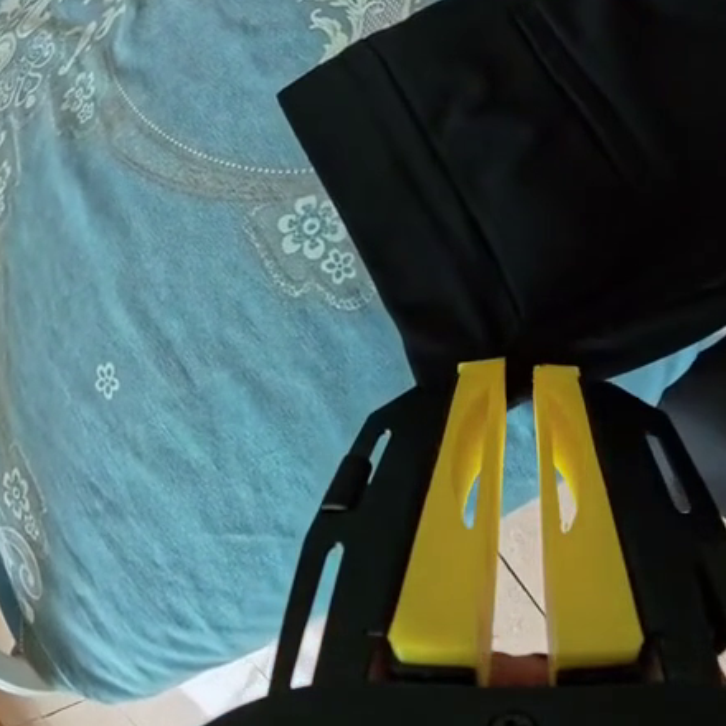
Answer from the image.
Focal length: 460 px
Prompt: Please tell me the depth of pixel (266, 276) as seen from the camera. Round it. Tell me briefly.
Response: The distance from the camera to pixel (266, 276) is 11 inches.

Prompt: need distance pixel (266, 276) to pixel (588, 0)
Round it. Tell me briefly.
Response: The estimated distance from pixel (588, 0) to pixel (266, 276) is 10 inches.

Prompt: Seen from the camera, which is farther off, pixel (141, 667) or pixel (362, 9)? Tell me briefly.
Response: From the camera's viewpoint, the farther of pixel (141, 667) and pixel (362, 9) is pixel (141, 667).

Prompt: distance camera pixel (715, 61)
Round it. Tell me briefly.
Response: The camera sees pixel (715, 61) at a depth of 7 inches.

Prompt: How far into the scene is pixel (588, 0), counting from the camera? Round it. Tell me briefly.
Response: From the viewpoint of this photo, pixel (588, 0) is 8 inches away.

